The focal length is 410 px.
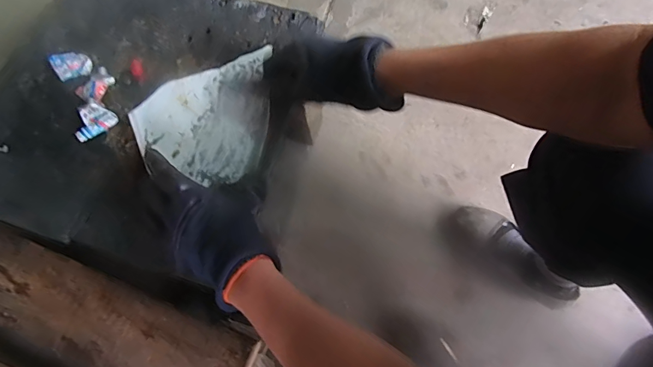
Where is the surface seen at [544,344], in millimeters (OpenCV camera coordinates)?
(362, 267, 674)

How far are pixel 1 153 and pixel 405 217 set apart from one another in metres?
0.59

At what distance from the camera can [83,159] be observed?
454mm

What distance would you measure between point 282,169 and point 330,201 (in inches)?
4.54

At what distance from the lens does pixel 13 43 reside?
900mm

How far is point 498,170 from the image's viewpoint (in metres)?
0.75

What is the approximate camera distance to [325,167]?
30.33 inches

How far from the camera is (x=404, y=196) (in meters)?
0.74

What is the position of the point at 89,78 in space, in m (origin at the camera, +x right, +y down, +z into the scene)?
(-0.273, -0.121, 0.468)

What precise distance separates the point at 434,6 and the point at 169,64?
24.14 inches

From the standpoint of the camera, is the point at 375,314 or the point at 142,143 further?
the point at 375,314

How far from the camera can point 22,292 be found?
56.5 centimetres

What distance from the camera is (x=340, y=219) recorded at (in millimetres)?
752

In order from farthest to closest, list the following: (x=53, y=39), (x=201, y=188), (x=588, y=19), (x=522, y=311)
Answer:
(x=588, y=19) > (x=522, y=311) > (x=53, y=39) > (x=201, y=188)

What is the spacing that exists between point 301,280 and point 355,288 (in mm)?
97

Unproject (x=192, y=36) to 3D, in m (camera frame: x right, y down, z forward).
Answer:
(-0.165, -0.180, 0.499)

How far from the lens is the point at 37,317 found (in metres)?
0.56

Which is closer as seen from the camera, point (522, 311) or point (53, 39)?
point (53, 39)

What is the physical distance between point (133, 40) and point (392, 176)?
46.6 cm

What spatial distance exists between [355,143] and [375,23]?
0.885 feet

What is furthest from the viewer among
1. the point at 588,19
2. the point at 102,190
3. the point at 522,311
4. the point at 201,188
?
the point at 588,19

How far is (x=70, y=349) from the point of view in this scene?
1.811ft

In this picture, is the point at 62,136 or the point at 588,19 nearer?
the point at 62,136
